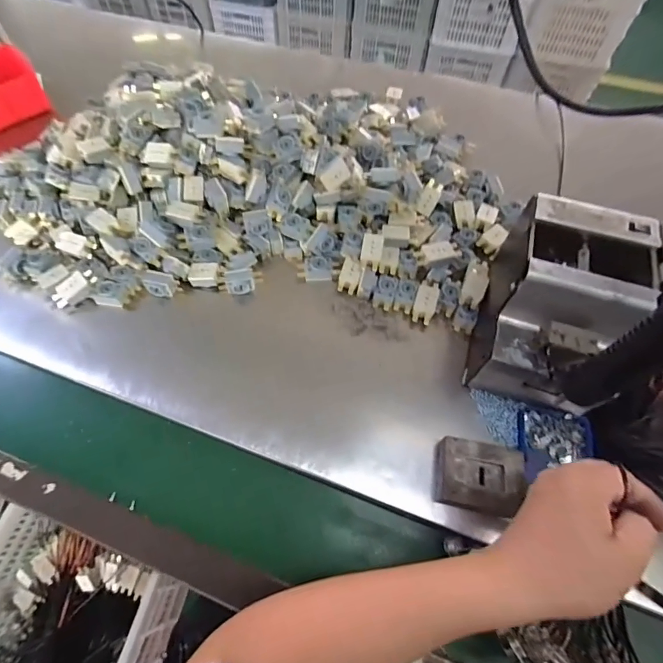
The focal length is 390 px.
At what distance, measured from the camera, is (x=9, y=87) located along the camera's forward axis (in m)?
0.68

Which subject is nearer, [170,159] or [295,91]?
[170,159]

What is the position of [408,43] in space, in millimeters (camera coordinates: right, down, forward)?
(397, -1517, 2143)

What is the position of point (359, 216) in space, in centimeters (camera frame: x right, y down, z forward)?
(3.9, -16.9, 58.6)

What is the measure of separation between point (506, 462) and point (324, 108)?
61.6 cm

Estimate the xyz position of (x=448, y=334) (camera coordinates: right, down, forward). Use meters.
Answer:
(0.151, 0.005, 0.525)

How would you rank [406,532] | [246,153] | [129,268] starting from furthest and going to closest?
[246,153] → [129,268] → [406,532]

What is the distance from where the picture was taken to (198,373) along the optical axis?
2.801 feet

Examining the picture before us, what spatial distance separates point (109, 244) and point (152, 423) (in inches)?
9.79

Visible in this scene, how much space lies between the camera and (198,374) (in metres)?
0.85

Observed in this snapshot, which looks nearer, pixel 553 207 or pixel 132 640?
pixel 553 207

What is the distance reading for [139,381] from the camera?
2.886 feet

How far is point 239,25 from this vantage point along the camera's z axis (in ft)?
7.64

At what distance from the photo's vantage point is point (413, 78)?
833 millimetres

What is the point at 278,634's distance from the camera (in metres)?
0.28

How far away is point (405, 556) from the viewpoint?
39.8cm

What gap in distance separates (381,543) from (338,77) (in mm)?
884

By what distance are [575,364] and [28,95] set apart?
972 mm

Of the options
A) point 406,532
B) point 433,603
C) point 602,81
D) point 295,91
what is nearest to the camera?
point 433,603

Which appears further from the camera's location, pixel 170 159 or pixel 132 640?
pixel 132 640

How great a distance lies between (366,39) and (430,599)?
8.613ft

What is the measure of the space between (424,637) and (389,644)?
0.02m

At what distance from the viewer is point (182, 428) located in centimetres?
44.8
